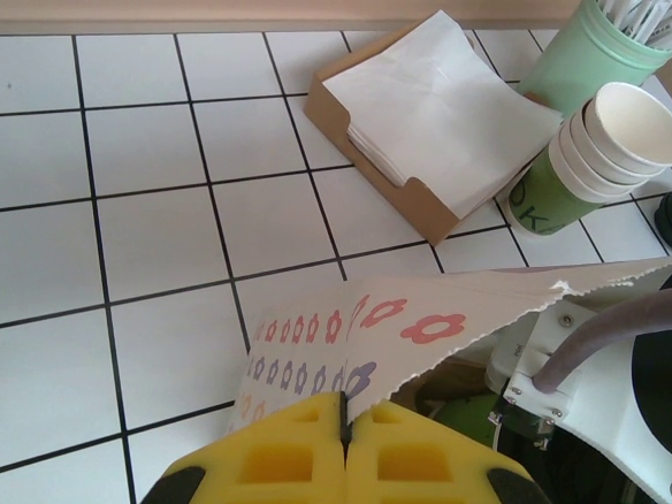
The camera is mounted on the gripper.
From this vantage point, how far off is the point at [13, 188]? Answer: About 15.1 inches.
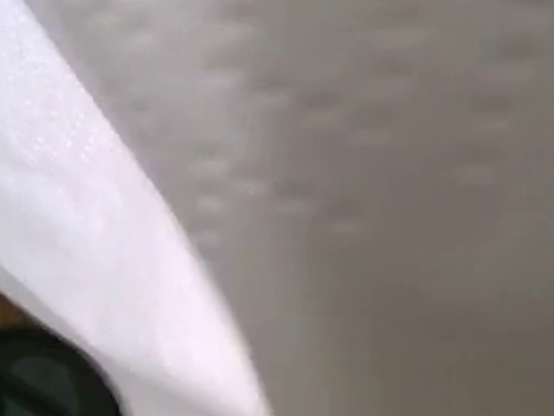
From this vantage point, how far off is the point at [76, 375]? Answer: About 14.7 inches.
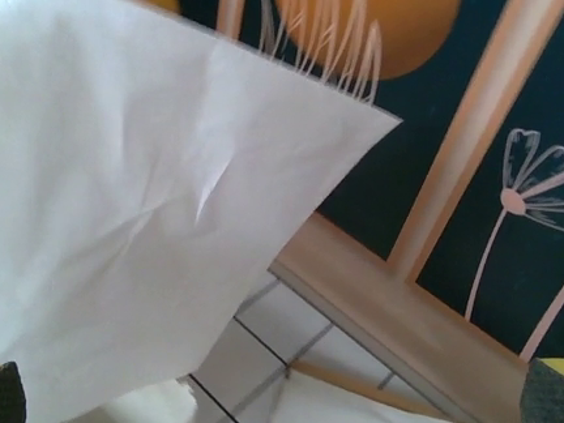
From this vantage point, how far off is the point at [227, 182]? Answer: About 8.1 inches.
